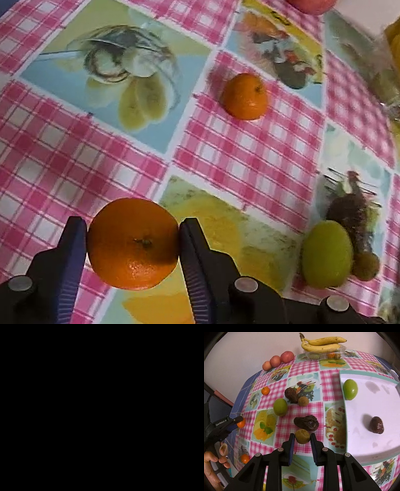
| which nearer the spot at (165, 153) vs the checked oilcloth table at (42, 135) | checked oilcloth table at (42, 135) |
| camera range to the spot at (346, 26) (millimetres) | 417 |
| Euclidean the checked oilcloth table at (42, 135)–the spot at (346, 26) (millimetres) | 453 |
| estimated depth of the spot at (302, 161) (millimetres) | 258 |
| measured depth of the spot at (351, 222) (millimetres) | 229 |
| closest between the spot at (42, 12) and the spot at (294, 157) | spot at (42, 12) |
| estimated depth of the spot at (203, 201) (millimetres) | 205 |
